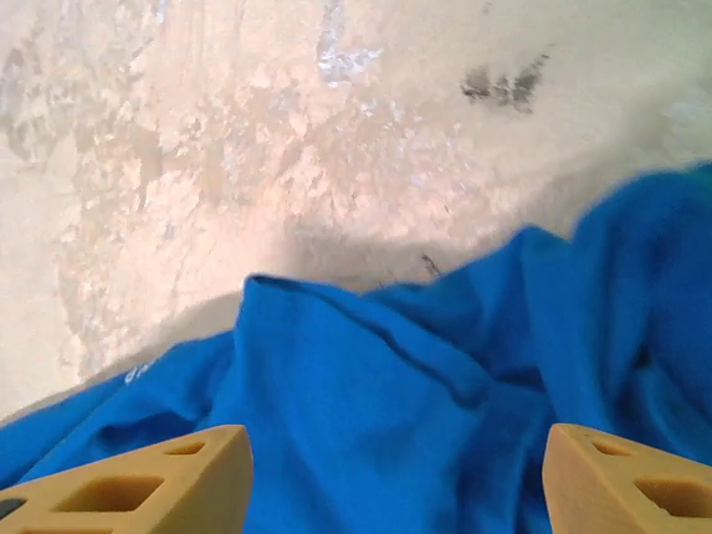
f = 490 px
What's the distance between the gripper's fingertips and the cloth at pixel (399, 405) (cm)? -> 8.1cm.
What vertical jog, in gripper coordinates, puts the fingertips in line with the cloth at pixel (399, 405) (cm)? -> Down by 4.8cm.
